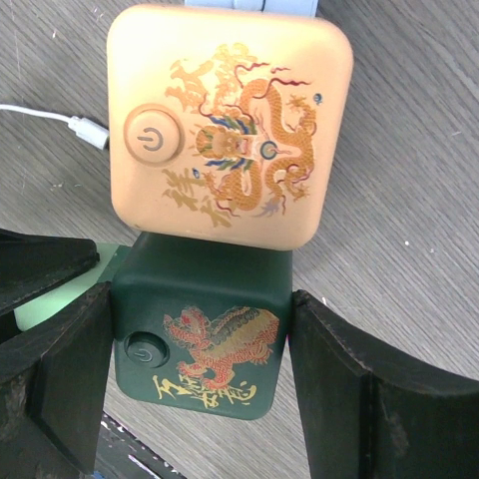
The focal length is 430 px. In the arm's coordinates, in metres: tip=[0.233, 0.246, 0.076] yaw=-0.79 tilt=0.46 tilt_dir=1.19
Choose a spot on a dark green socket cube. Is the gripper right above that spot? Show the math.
Dark green socket cube: at (200, 291)
Where the gripper would land: (202, 297)
Gap right in the picture ≈ 0.003 m
Gap up in the picture ≈ 0.013 m
Picture right, in the arm's axes = (cos(yaw), sin(yaw)) = (cos(-0.79), sin(-0.79)) = (0.704, -0.710)
Picture up, in the arm's axes = (-sin(yaw), cos(yaw)) = (0.710, 0.704)
Move = gap right · picture right + gap up · picture up = 0.003 · (0.704, -0.710) + 0.013 · (0.710, 0.704) = (0.011, 0.007) m
New position = tip + move = (0.233, 0.246) + (0.011, 0.007) = (0.244, 0.253) m
Distance to move = √(0.011² + 0.007²) = 0.013 m
Lined up (within 0.02 m)? 0.013 < 0.02, so yes
